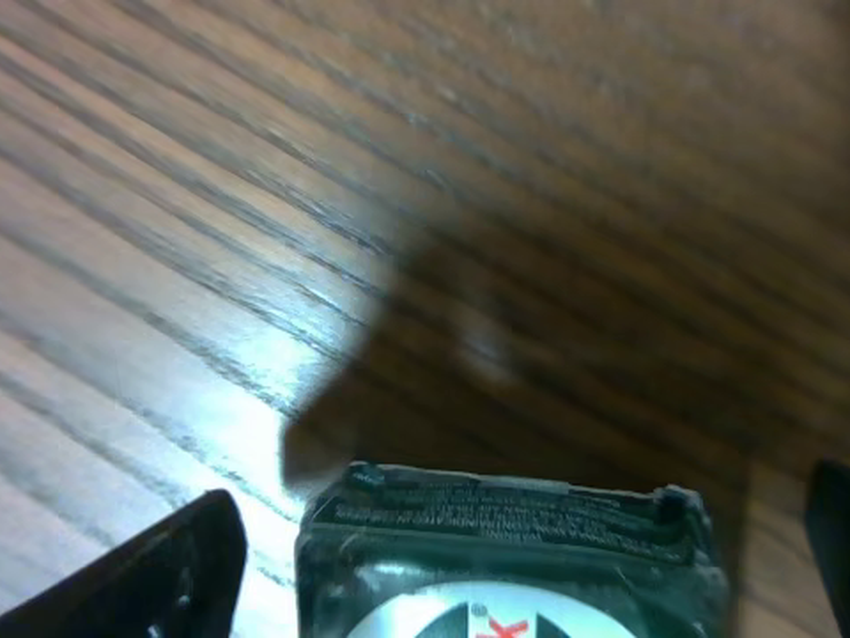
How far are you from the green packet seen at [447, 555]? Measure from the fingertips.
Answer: 1.7 cm
